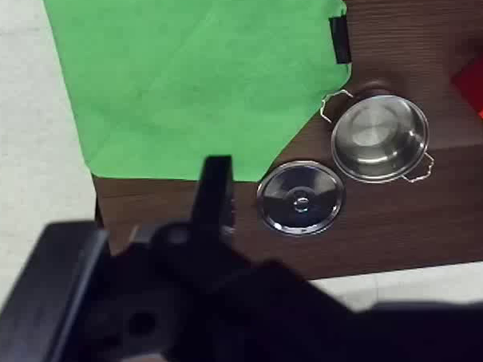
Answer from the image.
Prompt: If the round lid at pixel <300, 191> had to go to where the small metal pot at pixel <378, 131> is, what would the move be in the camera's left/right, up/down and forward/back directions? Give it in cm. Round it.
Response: right 8 cm, up 6 cm, back 3 cm

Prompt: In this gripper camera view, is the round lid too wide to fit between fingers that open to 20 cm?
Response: no

